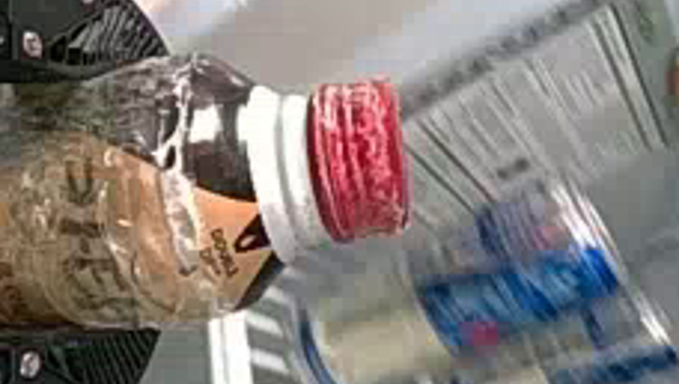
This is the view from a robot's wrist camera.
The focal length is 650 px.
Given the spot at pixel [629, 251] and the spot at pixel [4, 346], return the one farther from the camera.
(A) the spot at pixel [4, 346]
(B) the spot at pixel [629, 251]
(B)
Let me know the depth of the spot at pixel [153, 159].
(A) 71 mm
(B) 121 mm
(B)
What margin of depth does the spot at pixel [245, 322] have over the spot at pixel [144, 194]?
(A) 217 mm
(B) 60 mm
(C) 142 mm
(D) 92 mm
(C)
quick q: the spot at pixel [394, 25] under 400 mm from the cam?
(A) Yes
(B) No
(A)
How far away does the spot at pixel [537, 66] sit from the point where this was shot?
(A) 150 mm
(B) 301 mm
(B)
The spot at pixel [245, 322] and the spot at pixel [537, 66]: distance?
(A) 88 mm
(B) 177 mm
(B)
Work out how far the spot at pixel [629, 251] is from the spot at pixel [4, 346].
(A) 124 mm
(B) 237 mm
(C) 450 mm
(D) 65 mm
(C)
